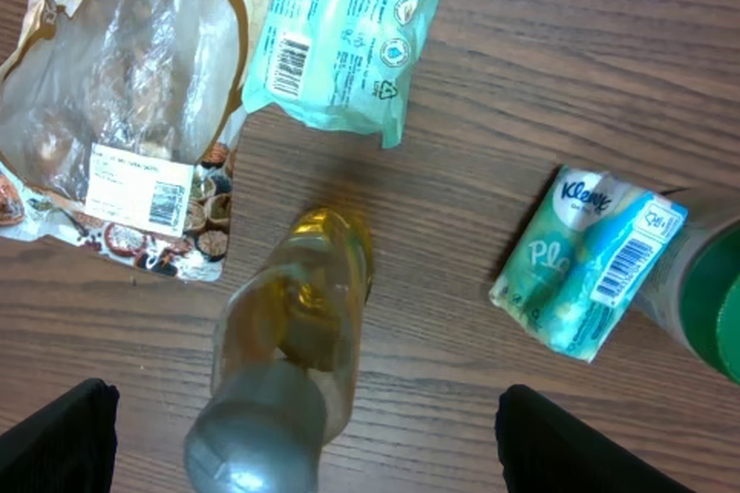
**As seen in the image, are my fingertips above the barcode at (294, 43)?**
Nope.

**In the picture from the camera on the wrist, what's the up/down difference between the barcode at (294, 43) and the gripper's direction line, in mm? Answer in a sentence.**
The up/down move of the end effector in its own frame that lines it up with the barcode at (294, 43) is 53 millimetres up.

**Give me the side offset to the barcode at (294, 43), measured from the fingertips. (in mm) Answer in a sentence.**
The lateral shift required before the jaws line up with the barcode at (294, 43) is 12 millimetres left.

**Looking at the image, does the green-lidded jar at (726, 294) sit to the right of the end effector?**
yep

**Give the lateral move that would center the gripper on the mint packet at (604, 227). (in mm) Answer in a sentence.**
Centering the tool tip on the mint packet at (604, 227) calls for a sideways translation of 115 millimetres right.

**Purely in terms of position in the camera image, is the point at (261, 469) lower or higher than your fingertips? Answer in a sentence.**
In the camera image, the point at (261, 469) appears lower than the fingertips.

